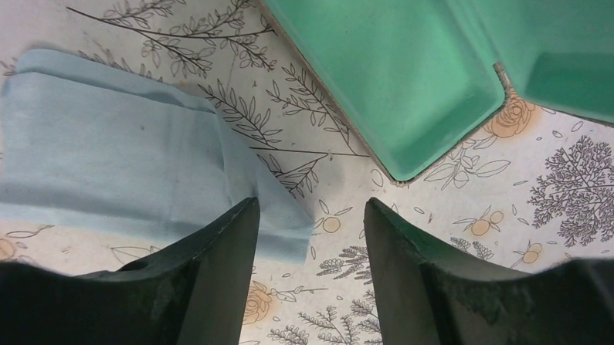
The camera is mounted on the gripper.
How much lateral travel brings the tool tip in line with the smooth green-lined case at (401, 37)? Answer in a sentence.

The lateral move that lines the hand up with the smooth green-lined case is 40mm to the right.

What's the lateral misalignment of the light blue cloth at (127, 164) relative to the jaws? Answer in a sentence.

The horizontal offset in the image from the tool tip to the light blue cloth is 79mm to the left.

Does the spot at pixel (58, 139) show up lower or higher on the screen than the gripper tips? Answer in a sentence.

In the picture, the spot at pixel (58, 139) appears higher than the gripper tips.

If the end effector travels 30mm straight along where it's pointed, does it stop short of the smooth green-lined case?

yes

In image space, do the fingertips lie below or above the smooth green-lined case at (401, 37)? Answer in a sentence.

The fingertips appear below the smooth green-lined case at (401, 37) in the photo.

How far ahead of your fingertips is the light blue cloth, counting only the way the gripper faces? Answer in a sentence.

In the gripper's forward direction, the gap from the tips to the light blue cloth measures 11mm.

